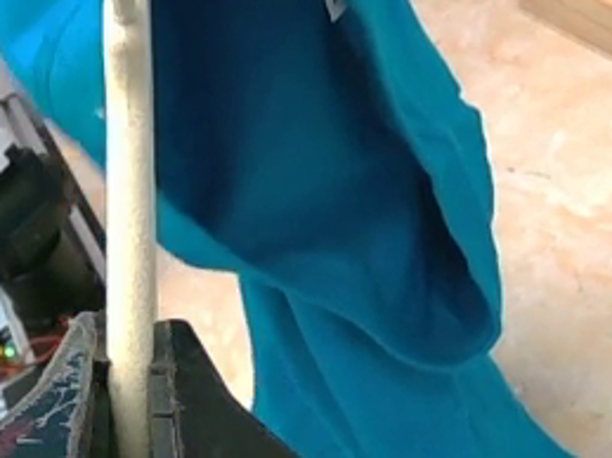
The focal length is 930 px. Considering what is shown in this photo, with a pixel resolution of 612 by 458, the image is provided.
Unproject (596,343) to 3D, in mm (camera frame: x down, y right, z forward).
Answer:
(66, 167, 571)

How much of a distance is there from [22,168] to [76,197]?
0.192 meters

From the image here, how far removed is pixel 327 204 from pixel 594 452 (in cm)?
38.2

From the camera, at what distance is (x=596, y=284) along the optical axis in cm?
59.8

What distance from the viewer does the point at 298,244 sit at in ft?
0.648

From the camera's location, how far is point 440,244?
21.3cm

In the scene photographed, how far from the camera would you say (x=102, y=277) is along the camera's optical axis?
72.1 cm

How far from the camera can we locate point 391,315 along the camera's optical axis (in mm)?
206

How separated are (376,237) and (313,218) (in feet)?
0.051

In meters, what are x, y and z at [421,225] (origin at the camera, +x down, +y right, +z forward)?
(-0.001, 0.025, 0.210)

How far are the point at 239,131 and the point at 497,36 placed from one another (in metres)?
0.624

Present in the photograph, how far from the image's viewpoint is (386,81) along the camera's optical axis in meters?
0.192

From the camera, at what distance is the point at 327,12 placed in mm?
186

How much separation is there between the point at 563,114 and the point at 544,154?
1.63 inches

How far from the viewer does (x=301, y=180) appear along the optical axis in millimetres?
194

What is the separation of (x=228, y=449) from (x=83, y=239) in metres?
0.688

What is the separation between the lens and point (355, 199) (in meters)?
0.201

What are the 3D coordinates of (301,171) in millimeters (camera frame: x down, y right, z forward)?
(-12, -1, 194)
